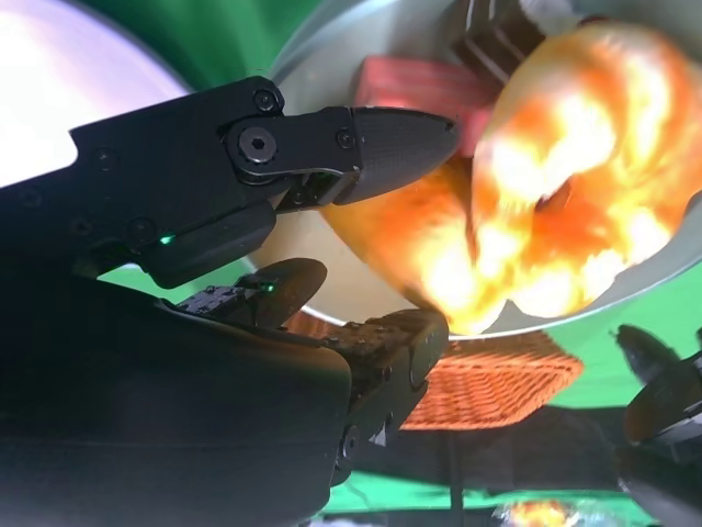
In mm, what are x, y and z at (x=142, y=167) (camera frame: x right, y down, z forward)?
(-36, -16, 71)

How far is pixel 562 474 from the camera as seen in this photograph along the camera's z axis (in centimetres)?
83.7

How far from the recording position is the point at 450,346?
0.997 feet

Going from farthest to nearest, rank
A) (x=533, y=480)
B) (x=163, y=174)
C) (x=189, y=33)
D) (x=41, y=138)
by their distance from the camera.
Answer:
(x=533, y=480) > (x=41, y=138) > (x=189, y=33) > (x=163, y=174)

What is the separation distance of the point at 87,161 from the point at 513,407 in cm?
43.8

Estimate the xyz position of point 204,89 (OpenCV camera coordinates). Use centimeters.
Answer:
(-7.9, -8.9, 21.9)

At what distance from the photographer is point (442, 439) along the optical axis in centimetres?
87.6

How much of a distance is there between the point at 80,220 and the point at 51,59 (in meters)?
0.194

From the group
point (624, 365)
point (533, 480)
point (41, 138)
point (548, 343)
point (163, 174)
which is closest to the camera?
point (163, 174)

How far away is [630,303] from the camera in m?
0.400

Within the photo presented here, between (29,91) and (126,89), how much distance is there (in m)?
0.051

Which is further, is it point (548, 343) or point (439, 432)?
point (439, 432)

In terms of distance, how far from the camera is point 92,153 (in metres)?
0.067

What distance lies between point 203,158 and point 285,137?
0.016 m

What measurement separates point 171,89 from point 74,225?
0.550 feet

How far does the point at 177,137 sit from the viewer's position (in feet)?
0.244

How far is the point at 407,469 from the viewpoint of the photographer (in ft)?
2.780

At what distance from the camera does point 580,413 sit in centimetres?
90.0

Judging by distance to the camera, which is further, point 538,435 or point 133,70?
point 538,435

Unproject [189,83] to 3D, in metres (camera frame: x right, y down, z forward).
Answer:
(-0.085, -0.091, 0.216)

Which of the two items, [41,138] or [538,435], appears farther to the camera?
[538,435]

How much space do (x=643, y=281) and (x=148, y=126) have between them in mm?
225

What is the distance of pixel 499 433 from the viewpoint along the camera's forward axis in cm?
88.3
